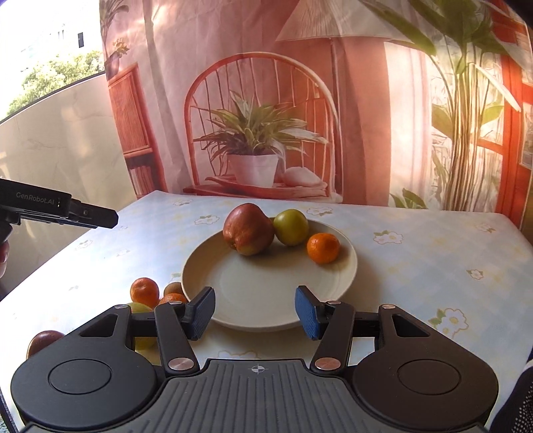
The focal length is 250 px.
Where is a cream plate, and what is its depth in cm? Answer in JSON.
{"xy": [254, 289], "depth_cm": 26.8}
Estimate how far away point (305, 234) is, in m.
0.31
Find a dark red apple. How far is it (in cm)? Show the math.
Position in the image: (249, 230)
Edge pixels: (230, 212), (265, 249)
Size in pixels = sqrt((265 - 230)^2 + (249 - 212)^2) = 51 px
Real size: about 6.3 cm
Distance from the camera = focal length * real size / size in pixels = 250 * 6.3 / 51 = 30.9 cm
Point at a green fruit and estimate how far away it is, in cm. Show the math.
Position in the image: (291, 226)
Edge pixels: (288, 209), (295, 245)
Size in pixels = sqrt((295 - 288)^2 + (245 - 209)^2) = 37 px
Real size: about 4.6 cm
Distance from the camera = focal length * real size / size in pixels = 250 * 4.6 / 37 = 31.1 cm
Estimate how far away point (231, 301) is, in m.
0.26
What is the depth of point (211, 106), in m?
0.56
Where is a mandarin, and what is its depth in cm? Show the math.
Position in the image: (322, 245)
Edge pixels: (306, 248), (339, 248)
Size in pixels = 339 - 306 = 33 px
Real size: about 3.8 cm
Distance from the camera = focal length * real size / size in pixels = 250 * 3.8 / 33 = 28.8 cm
